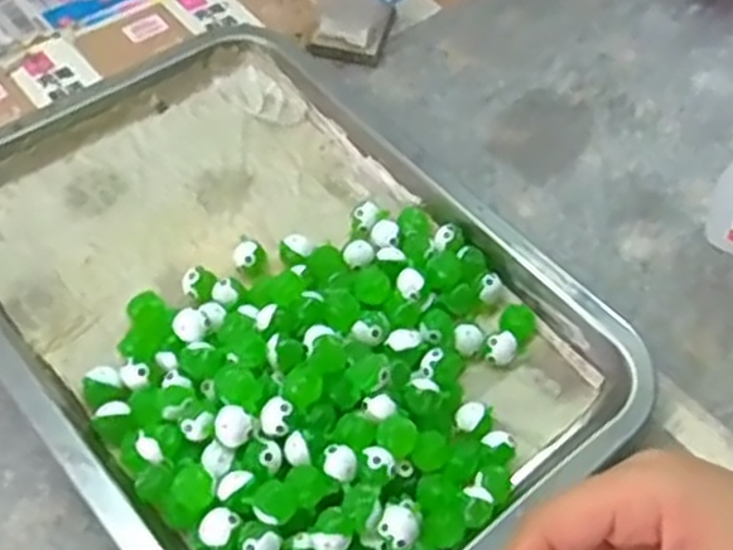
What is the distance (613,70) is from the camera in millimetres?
511

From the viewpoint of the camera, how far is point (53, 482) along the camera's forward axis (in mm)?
371

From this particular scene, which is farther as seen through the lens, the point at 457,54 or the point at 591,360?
the point at 457,54

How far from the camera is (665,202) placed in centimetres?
45.2

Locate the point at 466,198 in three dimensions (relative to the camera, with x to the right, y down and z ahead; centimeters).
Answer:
(4.8, -3.6, 42.9)

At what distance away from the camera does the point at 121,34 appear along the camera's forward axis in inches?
20.84

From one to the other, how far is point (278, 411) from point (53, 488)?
3.75 inches

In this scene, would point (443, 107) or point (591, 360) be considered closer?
point (591, 360)

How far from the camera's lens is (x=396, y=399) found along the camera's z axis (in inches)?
14.29

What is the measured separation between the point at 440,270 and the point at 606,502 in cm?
15.7

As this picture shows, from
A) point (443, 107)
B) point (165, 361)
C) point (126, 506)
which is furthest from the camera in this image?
point (443, 107)

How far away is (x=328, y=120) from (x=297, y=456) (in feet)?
0.651

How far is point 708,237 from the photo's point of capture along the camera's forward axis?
436 mm

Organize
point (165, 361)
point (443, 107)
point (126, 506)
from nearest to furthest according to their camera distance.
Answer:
1. point (126, 506)
2. point (165, 361)
3. point (443, 107)

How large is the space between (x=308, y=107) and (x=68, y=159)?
122mm

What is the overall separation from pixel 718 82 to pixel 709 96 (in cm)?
1.5

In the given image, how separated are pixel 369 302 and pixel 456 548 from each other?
0.369 feet

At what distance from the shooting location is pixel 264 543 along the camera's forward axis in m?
0.329

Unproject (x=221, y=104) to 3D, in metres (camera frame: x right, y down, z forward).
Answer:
(-0.076, -0.091, 0.493)

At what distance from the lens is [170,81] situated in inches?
19.23

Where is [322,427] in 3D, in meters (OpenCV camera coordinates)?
(-0.017, 0.060, 0.360)

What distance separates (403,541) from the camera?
32.8 centimetres

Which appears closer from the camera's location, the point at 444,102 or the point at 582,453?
the point at 582,453
